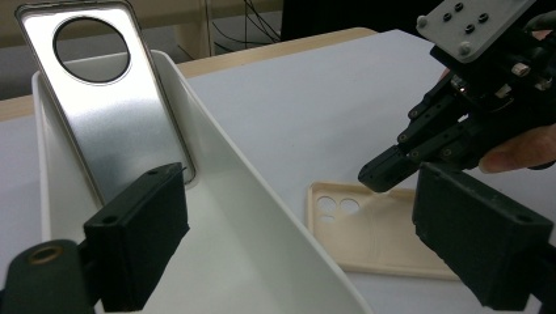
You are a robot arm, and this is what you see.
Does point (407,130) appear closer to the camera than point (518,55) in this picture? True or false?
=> false
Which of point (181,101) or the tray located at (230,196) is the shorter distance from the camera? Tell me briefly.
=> Should be the tray located at (230,196).
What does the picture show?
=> A silvery phone case with a round hole leans inside a white bin, while a beige phone case lies beside it near a second black gripper held by a hand.
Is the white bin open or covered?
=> Open at the top
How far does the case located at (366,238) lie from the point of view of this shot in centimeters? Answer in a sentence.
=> The camera is 23.5 centimeters from the case located at (366,238).
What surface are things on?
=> They are on a white tabletop.
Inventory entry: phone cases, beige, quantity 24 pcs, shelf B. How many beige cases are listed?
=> The entry lists 24 pcs.
